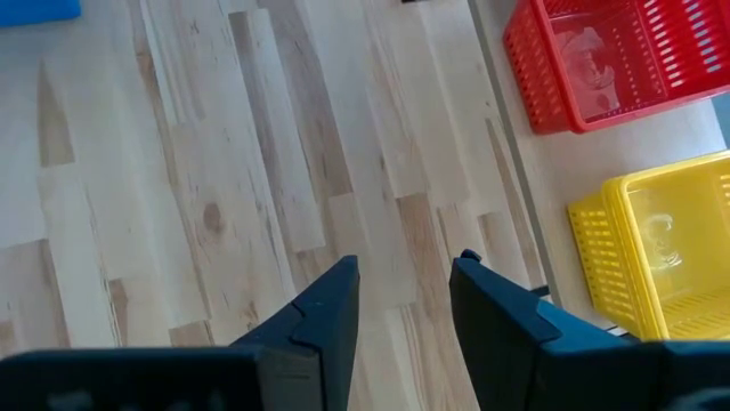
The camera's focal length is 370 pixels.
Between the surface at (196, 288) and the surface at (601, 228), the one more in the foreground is the surface at (601, 228).
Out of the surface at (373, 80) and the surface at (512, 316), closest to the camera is the surface at (512, 316).
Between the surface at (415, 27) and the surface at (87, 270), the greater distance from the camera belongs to the surface at (415, 27).
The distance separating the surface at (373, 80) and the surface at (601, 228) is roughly 29.3 cm.
